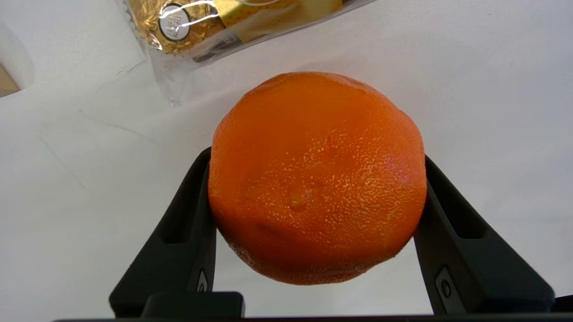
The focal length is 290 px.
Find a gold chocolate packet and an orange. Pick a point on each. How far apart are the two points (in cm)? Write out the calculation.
Gold chocolate packet: pixel (215, 23), depth ≈ 9.6 cm
Orange: pixel (316, 179), depth ≈ 7.1 cm
Gap in the image plane ≈ 6.0 cm
Depth gap = 9.6 - 7.1 = 2.5 cm
Distance = √(gap in the image plane² + depth gap²) = √(6.0² + 2.5²) = 6.5 cm
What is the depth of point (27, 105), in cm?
14.3
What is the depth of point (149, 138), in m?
0.151
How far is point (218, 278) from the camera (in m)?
0.201
